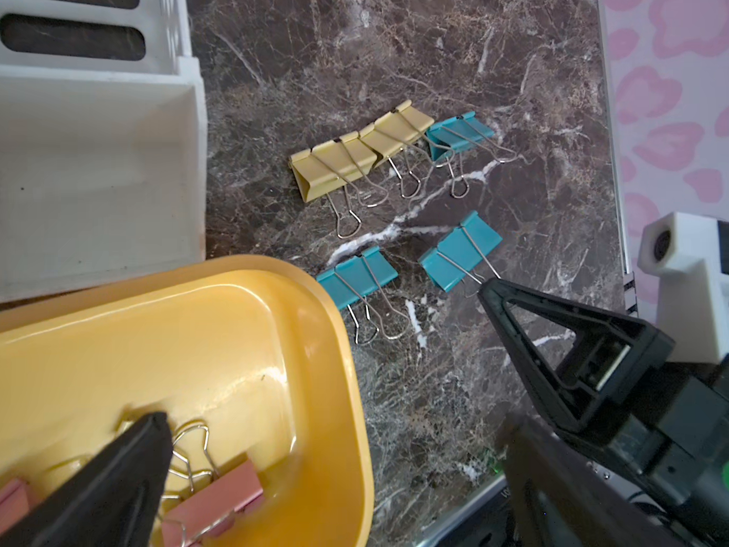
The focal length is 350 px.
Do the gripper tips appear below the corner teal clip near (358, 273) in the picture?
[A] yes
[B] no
A
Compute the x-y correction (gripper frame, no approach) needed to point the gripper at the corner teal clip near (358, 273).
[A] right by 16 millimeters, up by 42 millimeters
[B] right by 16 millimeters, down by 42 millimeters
B
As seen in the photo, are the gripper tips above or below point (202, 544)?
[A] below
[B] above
B
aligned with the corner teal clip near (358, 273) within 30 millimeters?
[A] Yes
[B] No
B
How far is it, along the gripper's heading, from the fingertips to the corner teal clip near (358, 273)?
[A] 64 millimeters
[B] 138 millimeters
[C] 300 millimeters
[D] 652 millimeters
B
